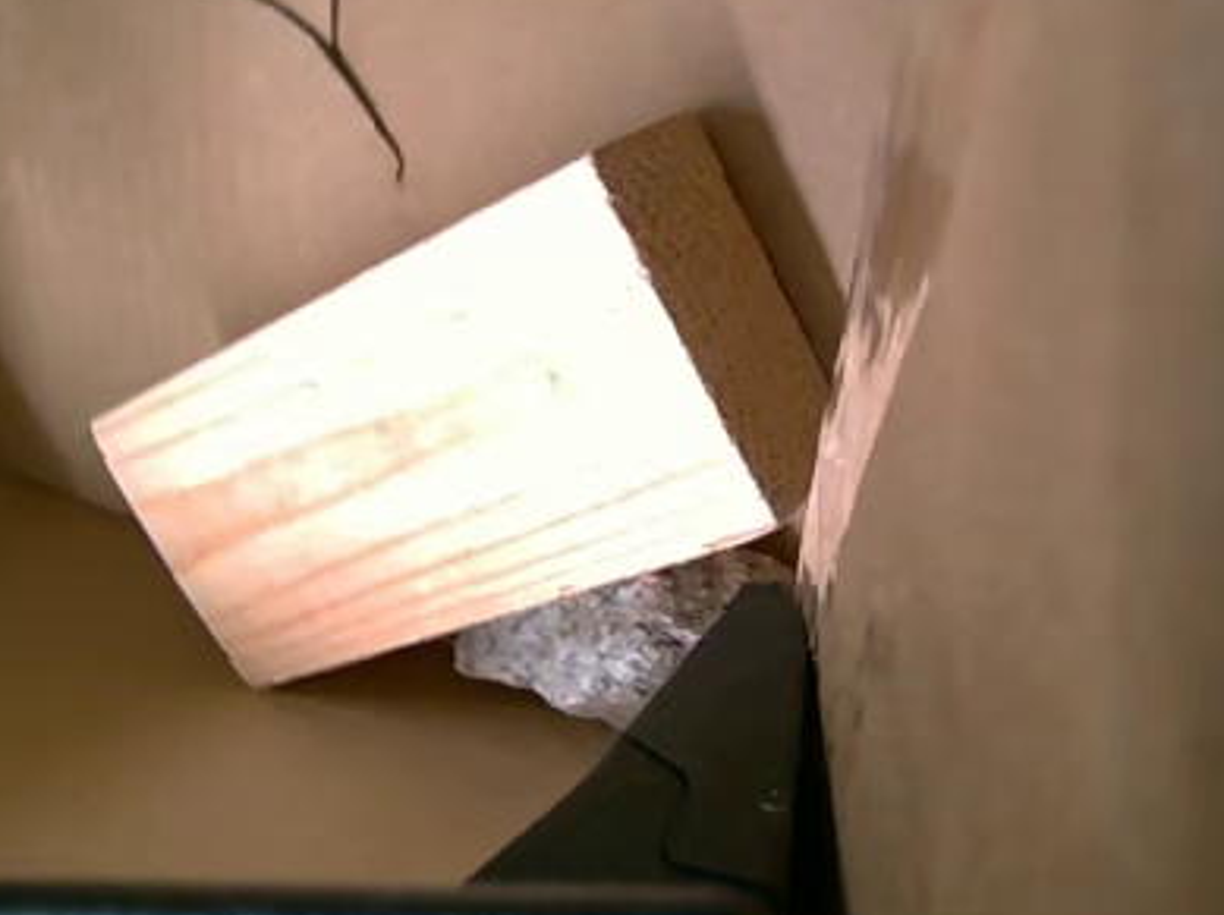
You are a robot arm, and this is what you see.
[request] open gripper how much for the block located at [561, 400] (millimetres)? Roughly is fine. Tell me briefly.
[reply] About 58 mm, judging by the image.
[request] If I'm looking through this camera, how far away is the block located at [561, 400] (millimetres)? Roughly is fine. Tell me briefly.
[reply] About 174 mm.
